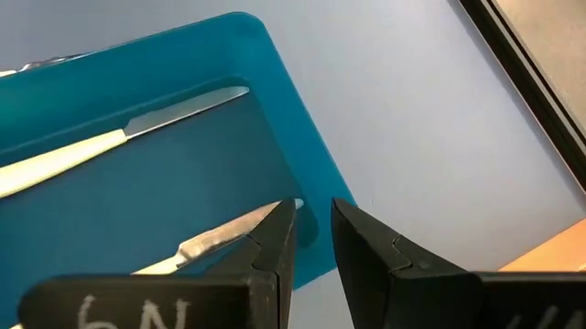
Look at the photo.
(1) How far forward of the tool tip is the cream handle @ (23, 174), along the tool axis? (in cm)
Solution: approximately 10.2 centimetres
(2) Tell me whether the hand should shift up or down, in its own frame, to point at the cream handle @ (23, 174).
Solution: down
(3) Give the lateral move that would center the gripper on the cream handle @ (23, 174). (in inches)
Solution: left: 8.1 inches
